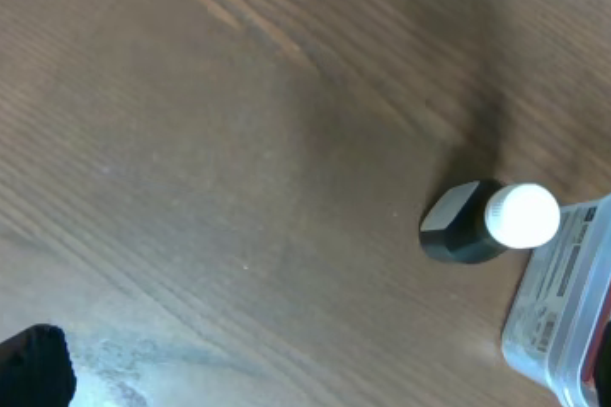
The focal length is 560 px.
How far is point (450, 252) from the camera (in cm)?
32.0
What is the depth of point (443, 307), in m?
0.358
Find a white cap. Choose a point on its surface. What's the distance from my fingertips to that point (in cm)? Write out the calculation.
Where the fingertips would meet: pixel (315, 351), depth ≈ 9.5 cm
White cap: pixel (523, 206), depth ≈ 25.6 cm
Forward = object depth - fingertip depth = 25.6 - 9.5 = 16.1 cm
Right of the fingertips ≈ 9.5 cm
Down from the fingertips ≈ -1.0 cm
Straight-line distance = √(forward² + right² + down²) = √(16.1² + 9.5² + (-1.0)²) = 18.7 cm
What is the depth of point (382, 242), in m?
0.360
